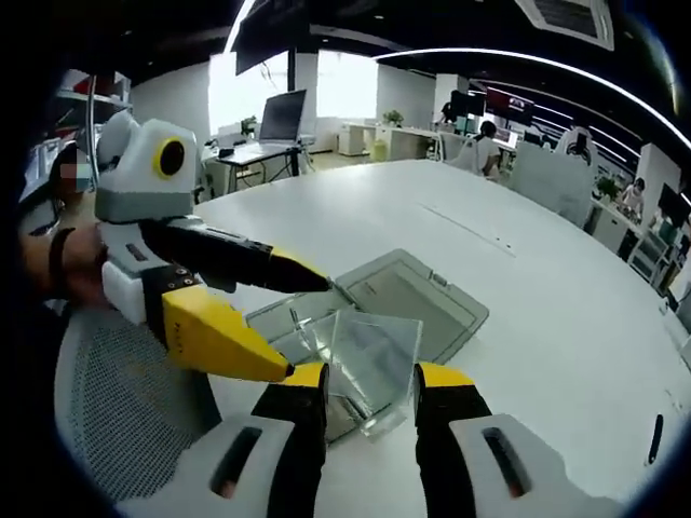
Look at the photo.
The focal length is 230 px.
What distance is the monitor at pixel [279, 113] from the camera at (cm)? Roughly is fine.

Roughly 80 cm.

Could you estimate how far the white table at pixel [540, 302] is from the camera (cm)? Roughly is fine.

The white table at pixel [540, 302] sits about 31 cm away.

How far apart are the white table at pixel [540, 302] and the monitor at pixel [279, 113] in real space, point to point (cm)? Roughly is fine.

Close to 112 cm.

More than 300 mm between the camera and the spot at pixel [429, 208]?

yes

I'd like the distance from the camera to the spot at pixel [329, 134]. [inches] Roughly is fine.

Estimated at 177 in.

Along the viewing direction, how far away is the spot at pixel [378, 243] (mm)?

441 mm, roughly.

